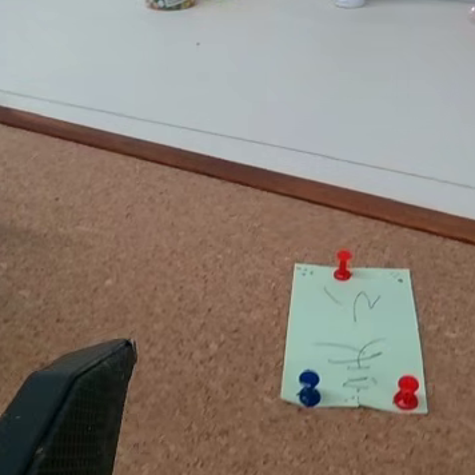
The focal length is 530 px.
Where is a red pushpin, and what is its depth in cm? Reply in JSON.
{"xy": [407, 386], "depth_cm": 17.0}
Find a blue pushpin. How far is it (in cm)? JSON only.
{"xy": [310, 396], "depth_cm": 17.9}
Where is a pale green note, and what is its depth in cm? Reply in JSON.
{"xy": [351, 327], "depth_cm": 20.4}
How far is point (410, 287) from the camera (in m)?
0.221
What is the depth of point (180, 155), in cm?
30.5
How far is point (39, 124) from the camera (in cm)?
34.2
